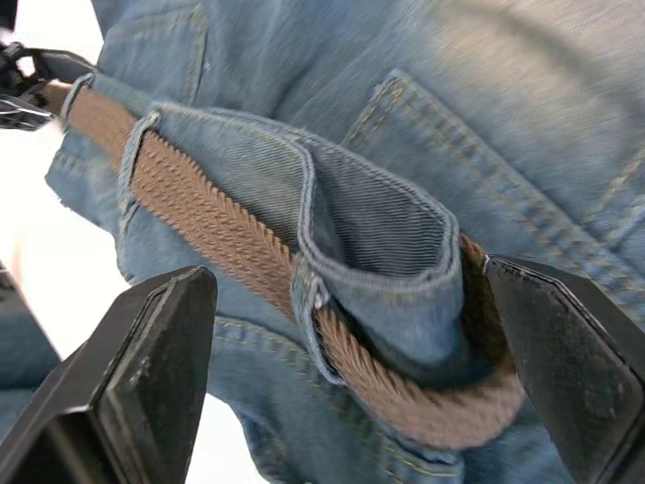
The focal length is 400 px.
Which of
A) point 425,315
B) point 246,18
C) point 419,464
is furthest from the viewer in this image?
point 246,18

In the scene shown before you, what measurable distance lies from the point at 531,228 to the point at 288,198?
76 millimetres

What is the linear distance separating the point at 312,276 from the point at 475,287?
0.042 meters

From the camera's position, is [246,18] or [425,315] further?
[246,18]

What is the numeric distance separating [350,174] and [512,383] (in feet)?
0.222

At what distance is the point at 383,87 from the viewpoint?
152 mm

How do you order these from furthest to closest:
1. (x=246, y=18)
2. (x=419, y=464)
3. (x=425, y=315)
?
(x=246, y=18), (x=419, y=464), (x=425, y=315)

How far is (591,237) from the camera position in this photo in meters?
0.111

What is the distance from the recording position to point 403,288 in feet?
0.285

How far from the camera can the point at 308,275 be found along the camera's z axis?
0.333 ft

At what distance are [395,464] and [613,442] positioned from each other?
81 mm

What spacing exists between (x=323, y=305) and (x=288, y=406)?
65 millimetres

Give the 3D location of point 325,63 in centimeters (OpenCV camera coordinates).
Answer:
(0.2, -7.5, 17.0)

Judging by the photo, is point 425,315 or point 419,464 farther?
point 419,464

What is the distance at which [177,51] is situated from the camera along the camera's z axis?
0.241 m

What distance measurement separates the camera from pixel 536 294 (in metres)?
0.078

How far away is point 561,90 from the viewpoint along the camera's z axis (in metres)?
0.119

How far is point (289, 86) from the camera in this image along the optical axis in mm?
181

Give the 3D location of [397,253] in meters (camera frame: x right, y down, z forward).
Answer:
(0.021, 0.004, 0.109)

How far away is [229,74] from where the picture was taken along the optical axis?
0.208 meters

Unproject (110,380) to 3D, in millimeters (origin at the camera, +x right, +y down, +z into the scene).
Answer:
(-31, 21, 58)

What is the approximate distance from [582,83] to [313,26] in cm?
11.0
